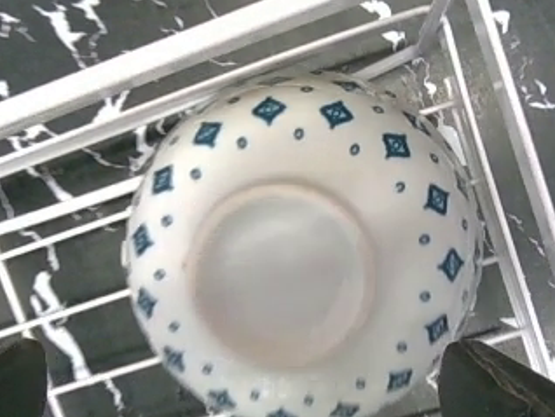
Which is nearer in depth, the dish rack at <159, 58> or the dotted bowl at <297, 252>?
the dish rack

What's the camera depth reading for point <339, 250>?
17.3 cm

What's the range from the camera to point <370, 133>?
18.6 cm

Which object, point <246, 102> or point <16, 327>, has more distance to the camera?
point <16, 327>

